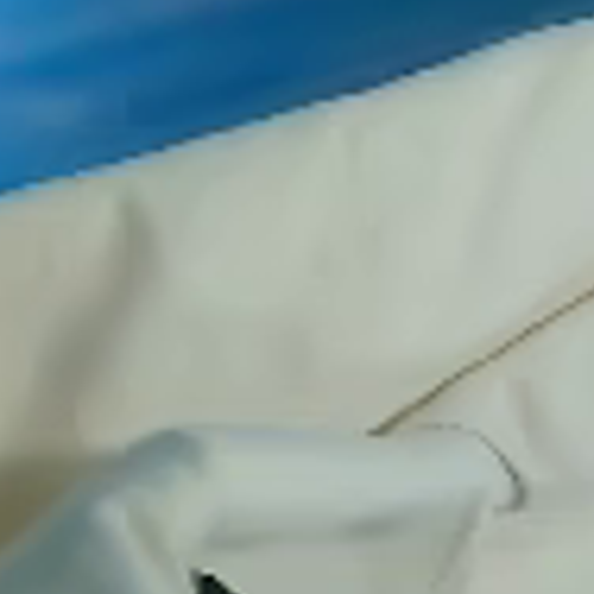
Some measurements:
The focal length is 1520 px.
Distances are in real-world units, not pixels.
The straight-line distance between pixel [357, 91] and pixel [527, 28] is 6 cm.
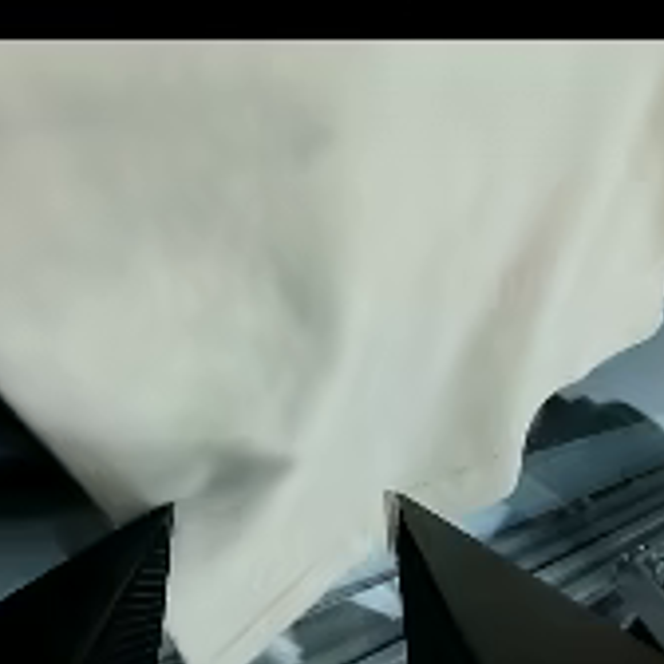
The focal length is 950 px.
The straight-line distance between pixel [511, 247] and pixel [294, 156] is 8 cm.
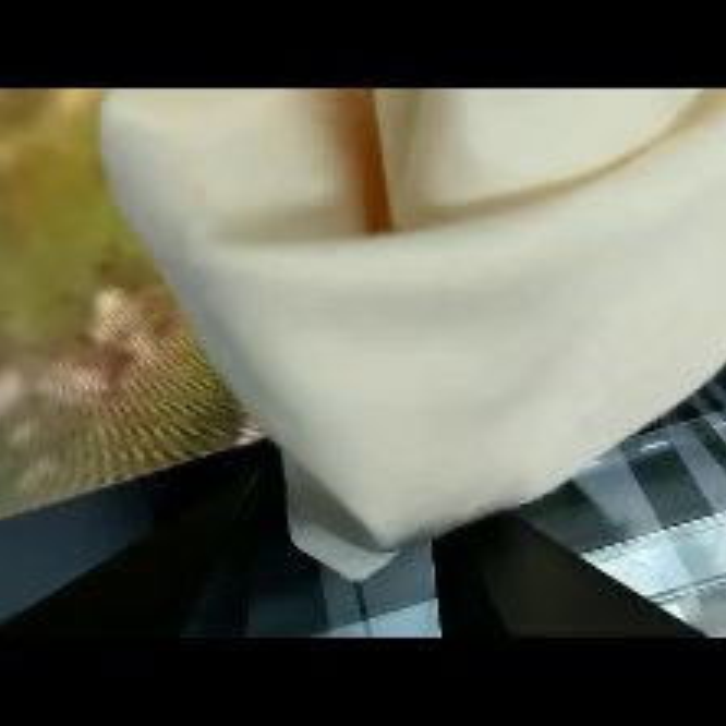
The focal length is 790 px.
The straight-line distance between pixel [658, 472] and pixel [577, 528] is 3 cm.
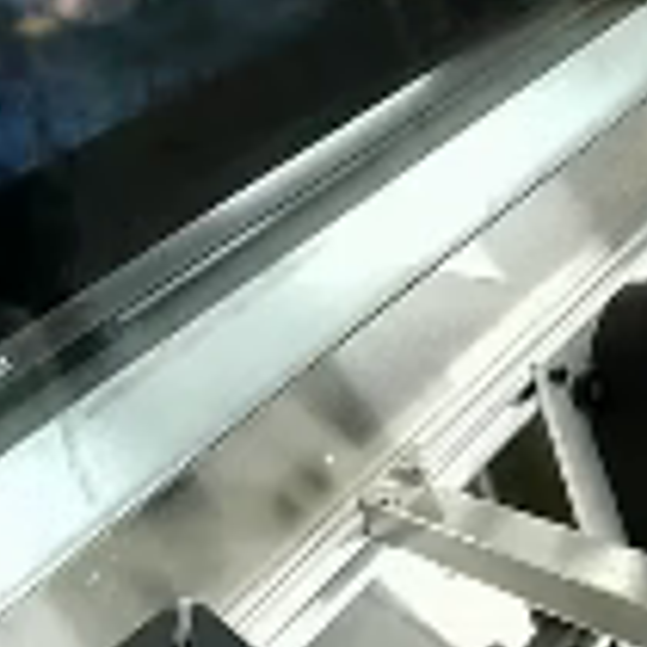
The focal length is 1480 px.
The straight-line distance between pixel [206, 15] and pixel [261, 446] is 15 cm.
